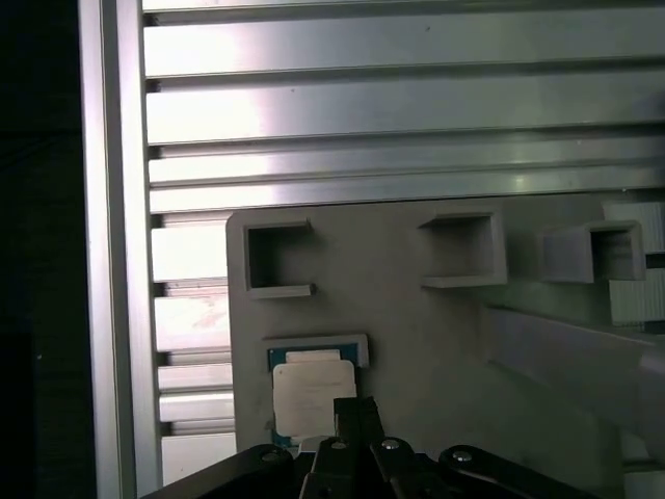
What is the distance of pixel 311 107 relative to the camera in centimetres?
24.2

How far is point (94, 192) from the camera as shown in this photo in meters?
0.237

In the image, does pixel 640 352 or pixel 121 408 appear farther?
pixel 121 408

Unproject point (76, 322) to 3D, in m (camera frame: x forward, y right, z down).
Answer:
(1.053, -0.654, 0.178)

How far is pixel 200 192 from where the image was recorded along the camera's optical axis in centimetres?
24.0

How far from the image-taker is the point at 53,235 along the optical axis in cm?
106.0

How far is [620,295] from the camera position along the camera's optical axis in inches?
9.52

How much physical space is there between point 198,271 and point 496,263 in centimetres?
16.0

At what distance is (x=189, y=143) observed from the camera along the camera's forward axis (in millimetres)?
241

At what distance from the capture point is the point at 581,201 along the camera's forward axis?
239 mm

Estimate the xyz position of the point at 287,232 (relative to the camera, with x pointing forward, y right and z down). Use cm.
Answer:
(22.5, -2.3, -1.2)

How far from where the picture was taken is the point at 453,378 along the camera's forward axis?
0.232 meters

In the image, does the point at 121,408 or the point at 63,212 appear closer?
the point at 121,408

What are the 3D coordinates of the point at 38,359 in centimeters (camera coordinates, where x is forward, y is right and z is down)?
(104.5, -74.7, 27.0)

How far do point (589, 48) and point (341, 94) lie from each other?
153mm

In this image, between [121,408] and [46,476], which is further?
[46,476]

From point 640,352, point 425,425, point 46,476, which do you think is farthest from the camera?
point 46,476

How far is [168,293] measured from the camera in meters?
0.240

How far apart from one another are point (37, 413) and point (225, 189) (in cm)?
114.3

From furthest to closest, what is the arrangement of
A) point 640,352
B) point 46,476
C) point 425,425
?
point 46,476, point 425,425, point 640,352

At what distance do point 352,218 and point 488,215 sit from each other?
0.073 meters

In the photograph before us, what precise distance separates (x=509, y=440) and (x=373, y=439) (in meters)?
0.151

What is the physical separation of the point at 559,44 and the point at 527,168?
0.079 meters
